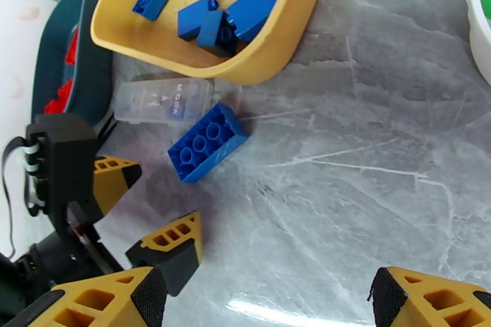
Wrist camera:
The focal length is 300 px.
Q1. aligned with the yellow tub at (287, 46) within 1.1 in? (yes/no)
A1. No.

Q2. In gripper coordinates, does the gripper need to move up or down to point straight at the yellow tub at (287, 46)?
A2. Up.

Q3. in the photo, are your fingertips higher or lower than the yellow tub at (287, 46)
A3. Lower.

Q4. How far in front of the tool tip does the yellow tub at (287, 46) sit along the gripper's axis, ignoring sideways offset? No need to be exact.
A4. 6 in.

